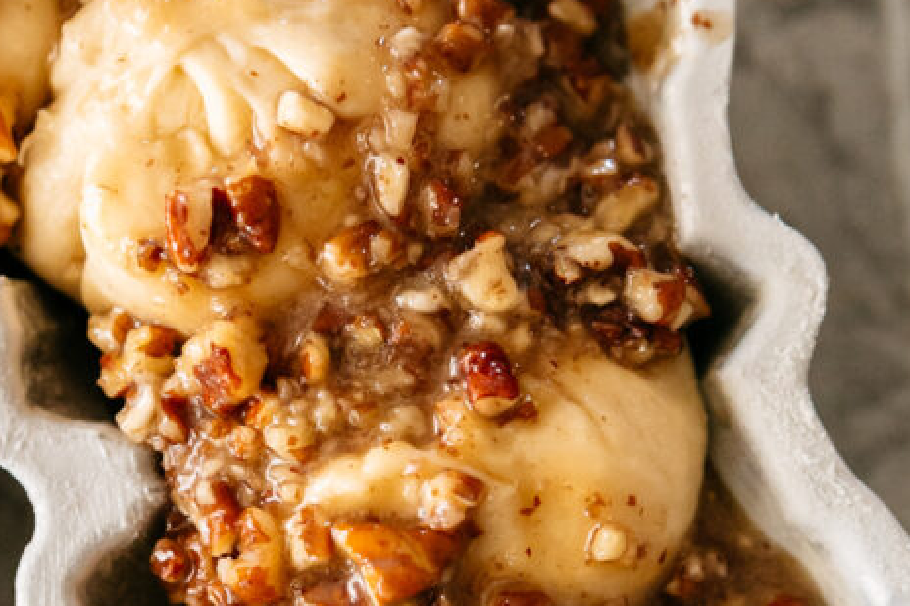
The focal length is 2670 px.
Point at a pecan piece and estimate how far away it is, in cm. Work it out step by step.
Location: (395, 557)
Endpoints: (340, 550), (448, 563)
Size in the image = √((448 − 340)² + (563 − 550)²) = 109 px
True size ≈ 1.2 cm
Distance = focal length × true size ÷ size in the image = 2670 × 1.2 ÷ 109 = 29.4 cm
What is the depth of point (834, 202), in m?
0.37
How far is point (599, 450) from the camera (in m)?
0.30
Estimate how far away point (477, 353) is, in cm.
29.6
